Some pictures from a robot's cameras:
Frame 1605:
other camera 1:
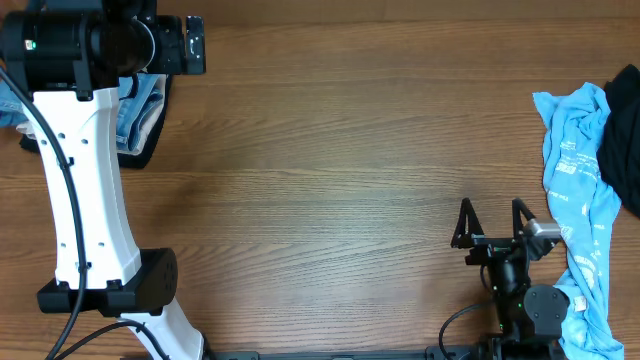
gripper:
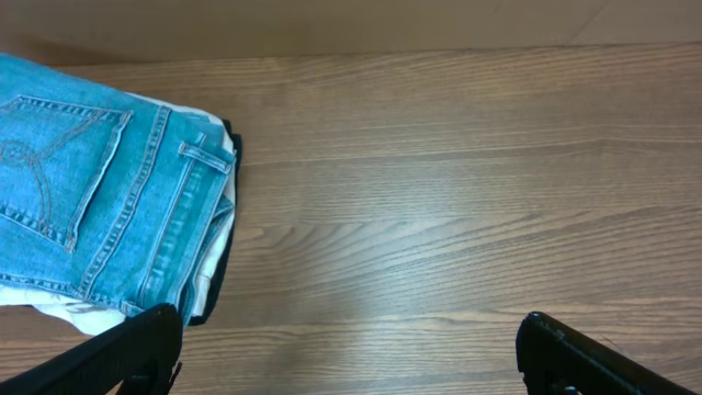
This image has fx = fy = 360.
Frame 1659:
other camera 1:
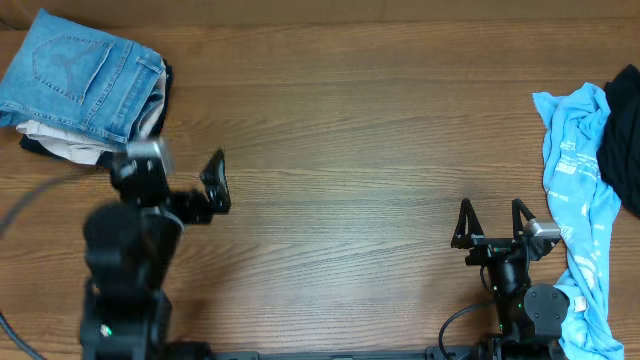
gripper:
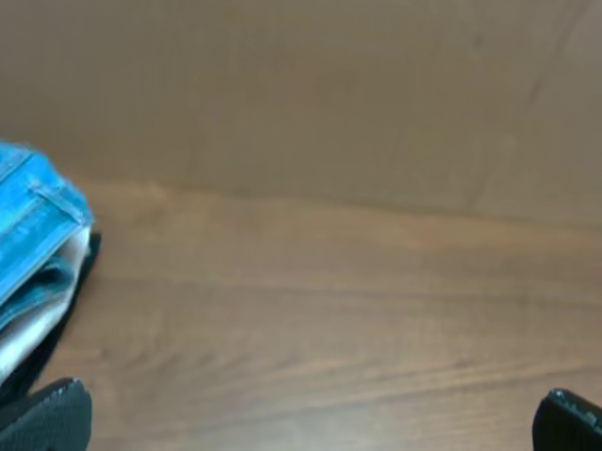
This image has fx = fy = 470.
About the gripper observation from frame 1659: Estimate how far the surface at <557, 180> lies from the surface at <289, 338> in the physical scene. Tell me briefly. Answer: About 0.455 m.
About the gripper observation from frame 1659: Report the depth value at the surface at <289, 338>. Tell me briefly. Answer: The depth is 0.474 m.
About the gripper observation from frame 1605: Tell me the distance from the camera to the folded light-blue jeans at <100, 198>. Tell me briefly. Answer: 0.333 m from the camera.
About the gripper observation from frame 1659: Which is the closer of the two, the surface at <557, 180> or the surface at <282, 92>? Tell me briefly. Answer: Looks like the surface at <282, 92>.
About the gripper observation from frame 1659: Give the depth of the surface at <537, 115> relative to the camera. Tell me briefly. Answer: Its depth is about 0.581 m.
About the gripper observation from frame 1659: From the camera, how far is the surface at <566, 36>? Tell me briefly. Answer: Roughly 0.515 m.
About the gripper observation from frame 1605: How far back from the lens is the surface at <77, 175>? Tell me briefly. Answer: Somewhere near 0.336 m.
